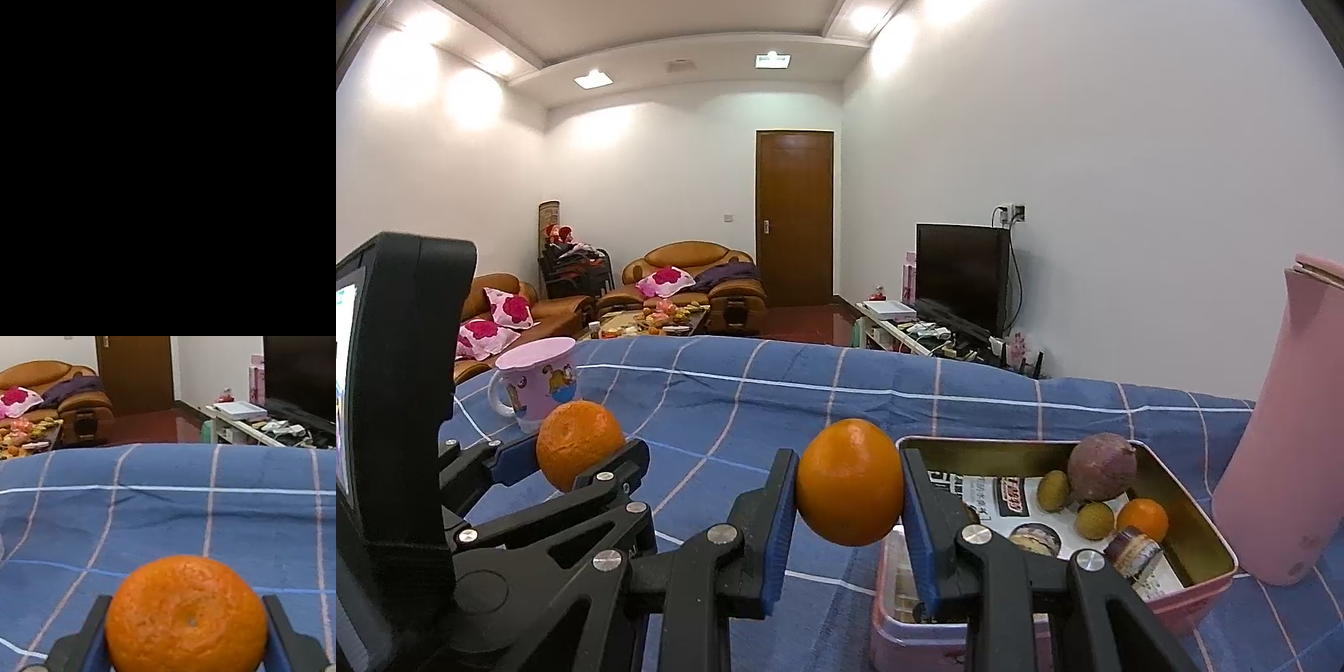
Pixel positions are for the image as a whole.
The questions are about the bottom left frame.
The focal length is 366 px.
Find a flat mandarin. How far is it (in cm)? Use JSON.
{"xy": [186, 633], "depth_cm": 8.9}
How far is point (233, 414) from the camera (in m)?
2.04
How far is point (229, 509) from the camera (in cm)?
30.2
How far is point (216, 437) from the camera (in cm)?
242.8
